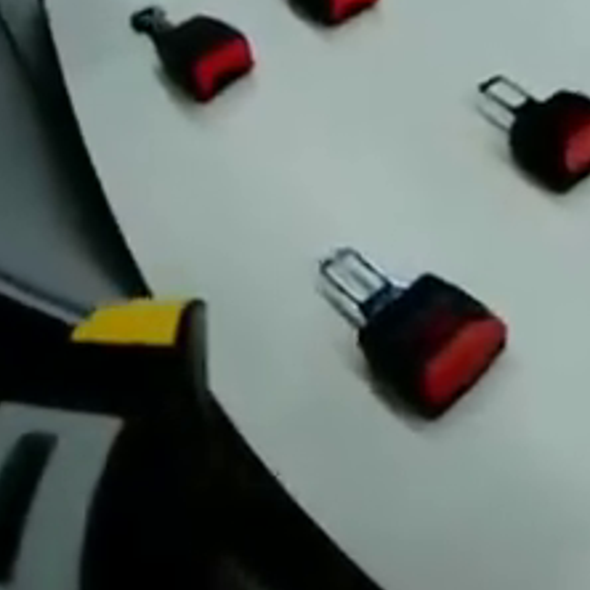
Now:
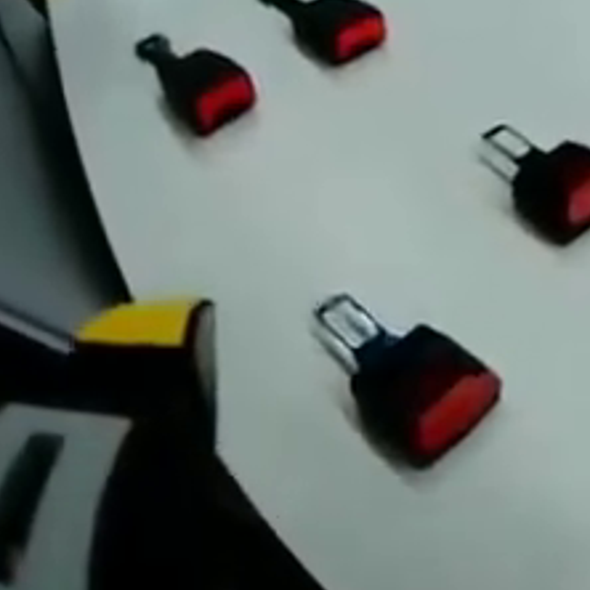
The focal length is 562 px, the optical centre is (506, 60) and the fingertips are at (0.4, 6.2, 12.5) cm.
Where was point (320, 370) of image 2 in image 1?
[327, 325]
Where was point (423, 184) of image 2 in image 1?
[421, 137]
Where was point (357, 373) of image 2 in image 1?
[364, 326]
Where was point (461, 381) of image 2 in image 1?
[467, 328]
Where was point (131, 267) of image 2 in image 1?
[134, 234]
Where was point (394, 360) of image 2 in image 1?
[400, 311]
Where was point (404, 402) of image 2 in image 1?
[411, 352]
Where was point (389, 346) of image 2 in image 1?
[395, 298]
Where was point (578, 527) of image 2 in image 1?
[587, 477]
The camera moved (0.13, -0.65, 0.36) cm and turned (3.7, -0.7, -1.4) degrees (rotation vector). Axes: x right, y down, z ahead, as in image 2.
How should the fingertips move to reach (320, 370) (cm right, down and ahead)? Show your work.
Match in image 1: (327, 325)
Lens distortion: too large to triangulate
Depth: about 21.8 cm
Right of the camera: about -8.5 cm
Down from the camera: about 14.1 cm
From the fingertips = (right, down, depth) - fingertips = (-8.5, 14.1, 21.8) - (0.4, 6.2, 12.5) = (-8.9, 7.9, 9.3) cm
Is that point where the fingertips would close? no
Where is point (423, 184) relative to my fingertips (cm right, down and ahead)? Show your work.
Match in image 1: (421, 137)
Lens distortion: too large to triangulate
Depth: about 32.1 cm
Right of the camera: about -4.9 cm
Down from the camera: about 7.2 cm
From the fingertips = (right, down, depth) - fingertips = (-4.9, 7.2, 32.1) - (0.4, 6.2, 12.5) = (-5.3, 1.0, 19.6) cm
Is that point where the fingertips would close? no
